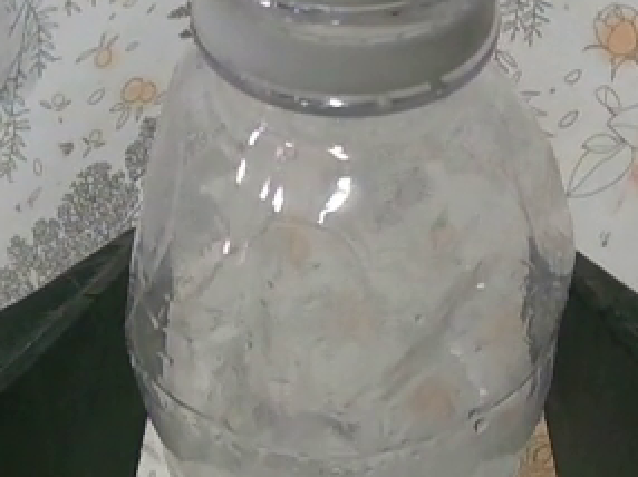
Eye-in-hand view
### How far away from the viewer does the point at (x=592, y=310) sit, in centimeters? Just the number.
10.9

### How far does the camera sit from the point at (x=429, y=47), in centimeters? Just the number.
8.2

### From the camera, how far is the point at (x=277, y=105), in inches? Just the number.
3.3

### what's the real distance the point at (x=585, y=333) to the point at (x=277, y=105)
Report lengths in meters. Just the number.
0.054

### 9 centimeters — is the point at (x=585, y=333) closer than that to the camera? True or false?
false

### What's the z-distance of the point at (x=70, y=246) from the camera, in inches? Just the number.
14.0

